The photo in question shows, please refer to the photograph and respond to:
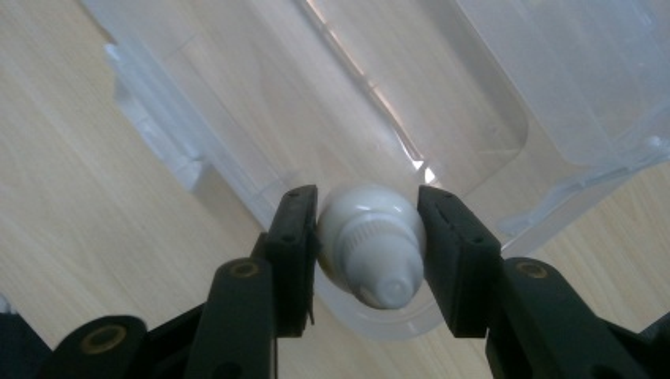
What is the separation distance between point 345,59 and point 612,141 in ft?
0.703

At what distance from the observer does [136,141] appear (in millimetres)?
248

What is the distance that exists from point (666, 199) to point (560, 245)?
9.1 centimetres

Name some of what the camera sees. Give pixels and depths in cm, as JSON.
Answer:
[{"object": "ribbed cap", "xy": [370, 245], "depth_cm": 7.8}]

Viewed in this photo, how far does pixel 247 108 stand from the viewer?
0.817ft

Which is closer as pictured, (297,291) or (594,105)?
(297,291)

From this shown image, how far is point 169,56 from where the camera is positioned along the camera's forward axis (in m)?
0.244

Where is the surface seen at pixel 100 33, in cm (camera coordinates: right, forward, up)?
(-16.5, 24.1, 11.0)

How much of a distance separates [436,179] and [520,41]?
118 mm

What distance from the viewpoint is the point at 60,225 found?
251 mm

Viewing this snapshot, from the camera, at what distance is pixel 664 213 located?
270 mm

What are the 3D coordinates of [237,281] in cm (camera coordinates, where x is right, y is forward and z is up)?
(-1.9, 6.6, -1.8)

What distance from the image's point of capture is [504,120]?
25.7 centimetres

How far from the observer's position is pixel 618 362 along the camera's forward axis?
0.047 meters

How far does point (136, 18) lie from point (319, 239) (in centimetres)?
24.2

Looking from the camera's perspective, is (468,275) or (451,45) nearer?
(468,275)

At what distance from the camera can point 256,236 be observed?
0.257m
